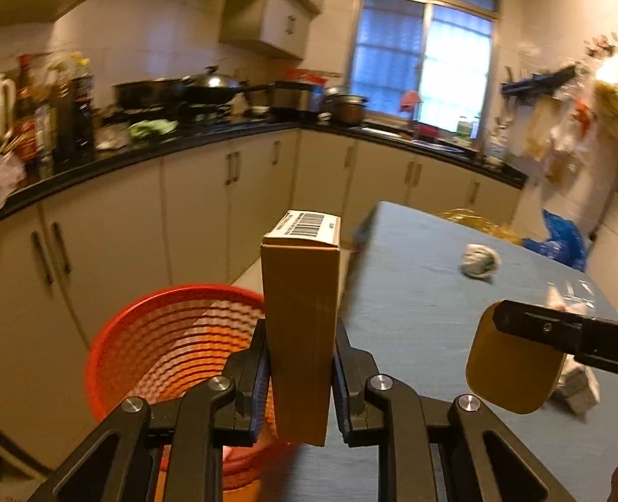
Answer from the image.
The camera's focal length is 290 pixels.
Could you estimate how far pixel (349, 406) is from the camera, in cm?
7.2 cm
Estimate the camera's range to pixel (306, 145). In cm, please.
170.7 cm
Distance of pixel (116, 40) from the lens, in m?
0.758 m
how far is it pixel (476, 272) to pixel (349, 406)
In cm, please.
43.4 cm
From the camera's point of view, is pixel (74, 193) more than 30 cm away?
Yes
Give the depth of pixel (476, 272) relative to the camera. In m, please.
0.418 m
